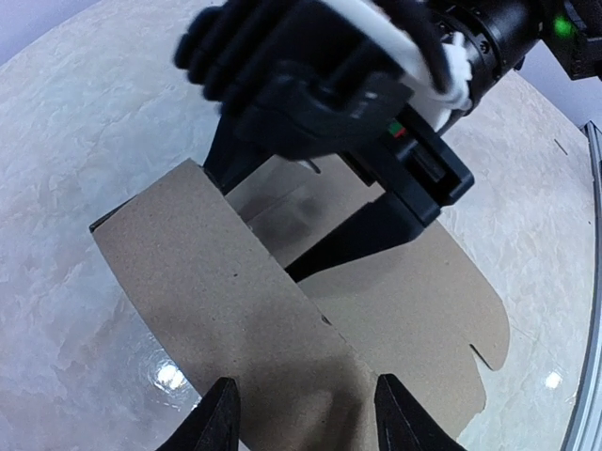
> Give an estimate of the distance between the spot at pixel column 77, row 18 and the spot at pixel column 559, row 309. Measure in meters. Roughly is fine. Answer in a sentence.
Measured in 3D, the distance from the spot at pixel column 77, row 18 to the spot at pixel column 559, row 309 is 0.63 meters.
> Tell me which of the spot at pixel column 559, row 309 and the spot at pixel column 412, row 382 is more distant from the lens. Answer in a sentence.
Between the spot at pixel column 559, row 309 and the spot at pixel column 412, row 382, the greater distance from the camera belongs to the spot at pixel column 559, row 309.
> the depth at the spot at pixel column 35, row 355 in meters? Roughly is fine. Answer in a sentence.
The estimated depth of the spot at pixel column 35, row 355 from the camera is 0.15 meters.
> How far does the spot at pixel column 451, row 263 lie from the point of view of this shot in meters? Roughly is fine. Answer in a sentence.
The spot at pixel column 451, row 263 lies at roughly 0.24 meters from the camera.
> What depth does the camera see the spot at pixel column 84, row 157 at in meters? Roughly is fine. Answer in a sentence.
The spot at pixel column 84, row 157 sits 0.22 meters from the camera.
